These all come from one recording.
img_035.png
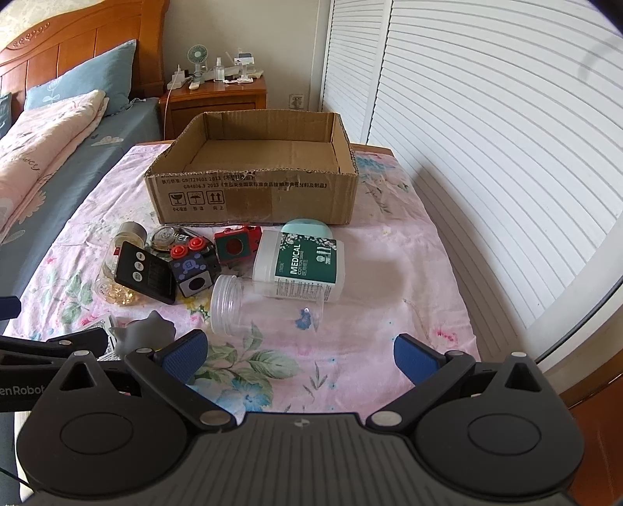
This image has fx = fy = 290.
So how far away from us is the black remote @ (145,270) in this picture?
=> Around 25.8 cm.
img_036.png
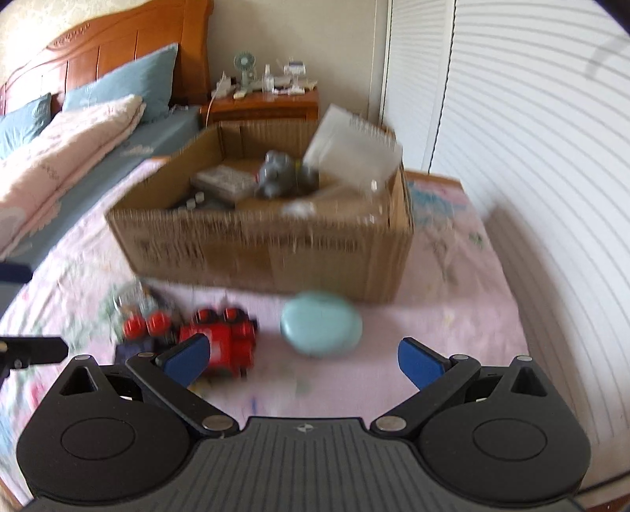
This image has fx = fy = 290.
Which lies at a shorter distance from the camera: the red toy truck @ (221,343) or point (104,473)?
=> Point (104,473).
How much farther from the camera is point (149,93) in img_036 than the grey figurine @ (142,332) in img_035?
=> 70.9 cm.
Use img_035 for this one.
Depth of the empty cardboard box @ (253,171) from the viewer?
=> Around 29.6 cm.
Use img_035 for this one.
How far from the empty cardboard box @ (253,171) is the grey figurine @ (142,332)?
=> Around 19.5 cm.
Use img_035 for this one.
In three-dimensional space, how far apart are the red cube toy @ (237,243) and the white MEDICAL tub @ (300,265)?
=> Around 6.8 cm.
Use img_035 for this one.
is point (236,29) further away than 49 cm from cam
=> Yes.
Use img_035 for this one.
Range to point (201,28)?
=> Around 102.7 cm.
